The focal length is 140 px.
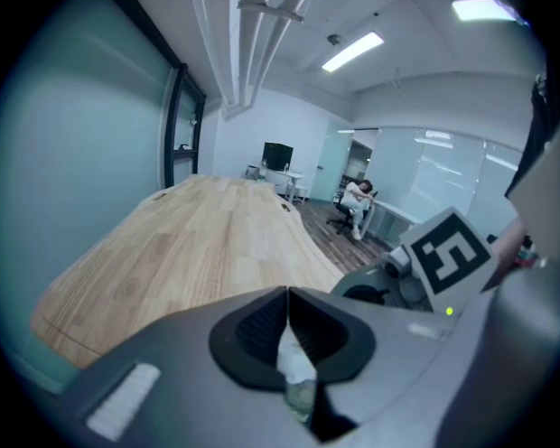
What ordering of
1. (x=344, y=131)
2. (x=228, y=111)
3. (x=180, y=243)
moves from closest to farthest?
(x=180, y=243) < (x=228, y=111) < (x=344, y=131)

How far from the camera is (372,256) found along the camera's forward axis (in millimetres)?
2008

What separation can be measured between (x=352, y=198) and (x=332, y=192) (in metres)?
2.003

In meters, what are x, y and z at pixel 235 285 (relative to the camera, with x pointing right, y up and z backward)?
(-0.094, -0.131, -0.267)

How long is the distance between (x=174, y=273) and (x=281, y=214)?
0.505 meters

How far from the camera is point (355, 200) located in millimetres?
2429

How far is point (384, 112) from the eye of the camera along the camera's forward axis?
236.7cm

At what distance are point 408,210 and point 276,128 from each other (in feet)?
11.767

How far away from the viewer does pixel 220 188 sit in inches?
34.54

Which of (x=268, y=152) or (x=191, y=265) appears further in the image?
(x=268, y=152)

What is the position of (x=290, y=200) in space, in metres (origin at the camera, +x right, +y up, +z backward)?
(0.218, 0.507, -2.827)

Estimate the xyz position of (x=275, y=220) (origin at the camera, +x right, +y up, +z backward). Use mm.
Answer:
(-18, 14, -590)

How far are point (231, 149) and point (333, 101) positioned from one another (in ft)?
10.799

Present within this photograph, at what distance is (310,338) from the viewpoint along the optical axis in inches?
3.00

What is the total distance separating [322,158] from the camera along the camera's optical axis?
12.276 ft

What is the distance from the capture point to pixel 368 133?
3209 mm

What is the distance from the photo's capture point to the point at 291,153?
2613mm

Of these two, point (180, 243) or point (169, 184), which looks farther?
point (169, 184)

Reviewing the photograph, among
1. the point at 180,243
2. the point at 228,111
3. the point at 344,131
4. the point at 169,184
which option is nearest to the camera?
the point at 180,243

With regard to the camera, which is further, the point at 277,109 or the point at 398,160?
the point at 277,109

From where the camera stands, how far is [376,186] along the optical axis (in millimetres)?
2890

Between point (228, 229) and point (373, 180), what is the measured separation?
148.88 inches

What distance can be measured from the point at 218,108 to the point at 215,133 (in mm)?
415
